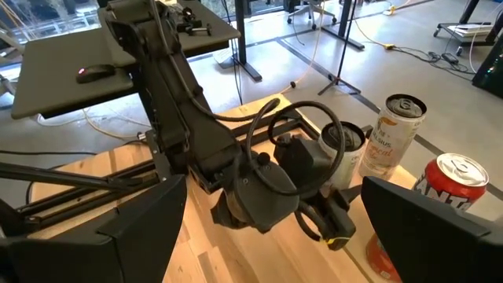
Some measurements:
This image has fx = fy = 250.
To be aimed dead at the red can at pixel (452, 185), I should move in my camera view down.
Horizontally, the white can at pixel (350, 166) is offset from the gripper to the right.
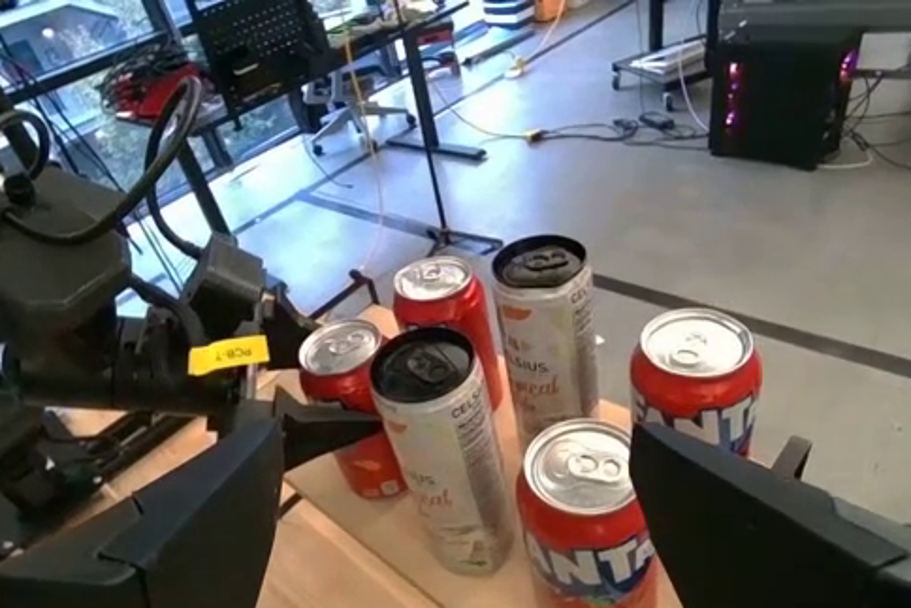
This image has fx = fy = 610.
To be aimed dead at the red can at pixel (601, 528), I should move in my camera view down.
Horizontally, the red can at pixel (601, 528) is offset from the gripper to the right.
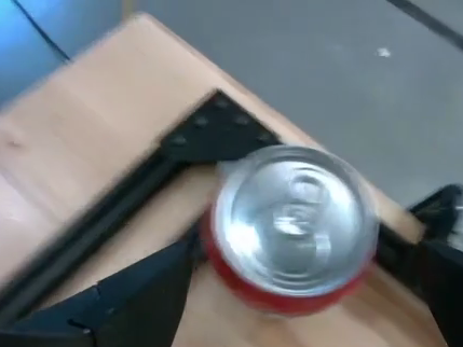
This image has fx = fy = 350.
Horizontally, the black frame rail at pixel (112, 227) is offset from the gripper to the left.
